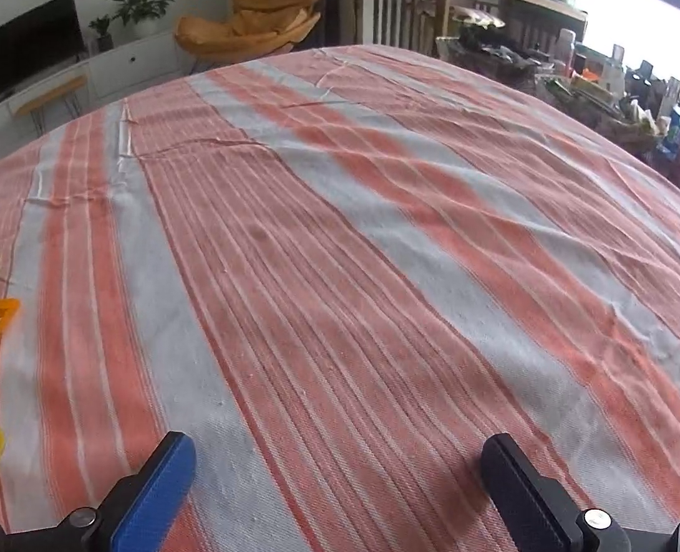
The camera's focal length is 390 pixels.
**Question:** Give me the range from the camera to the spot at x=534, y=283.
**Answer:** 16.1 centimeters

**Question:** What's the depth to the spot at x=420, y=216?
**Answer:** 19.3 centimeters

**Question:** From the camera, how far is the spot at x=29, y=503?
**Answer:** 8.6 centimeters

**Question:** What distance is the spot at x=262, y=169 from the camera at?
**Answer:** 23.0 centimeters

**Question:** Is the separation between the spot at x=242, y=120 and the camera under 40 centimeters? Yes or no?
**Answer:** Yes

